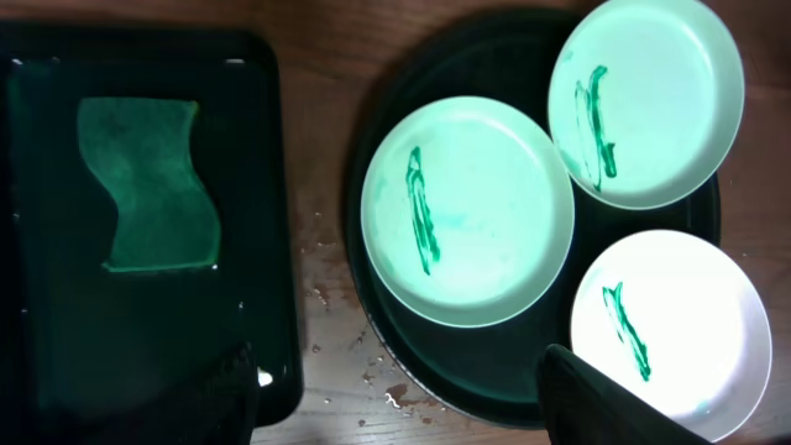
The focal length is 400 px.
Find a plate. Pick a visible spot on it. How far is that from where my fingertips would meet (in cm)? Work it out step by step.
Where the fingertips would meet: pixel (394, 365), depth ≈ 9.5 cm
Plate: pixel (647, 88), depth ≈ 36.4 cm
Forward = object depth − fingertip depth = 36.4 − 9.5 = 26.9 cm
Right of the fingertips ≈ 22.9 cm
Down from the fingertips ≈ -15.7 cm
Straight-line distance = √(forward² + right² + down²) = √(26.9² + 22.9² + (-15.7)²) = 38.7 cm
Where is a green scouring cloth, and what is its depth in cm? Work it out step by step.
Pixel: (132, 129)
Opposite edges: (133, 97), (164, 269)
Size in pixels = √((164 − 133)² + (269 − 97)²) = 175 px
Physical size ≈ 11.4 cm
Depth = focal length × physical size ÷ size in pixels = 400 × 11.4 ÷ 175 = 26.1 cm
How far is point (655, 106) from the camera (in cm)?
36.8
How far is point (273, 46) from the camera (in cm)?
31.1
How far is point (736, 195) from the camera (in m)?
0.418
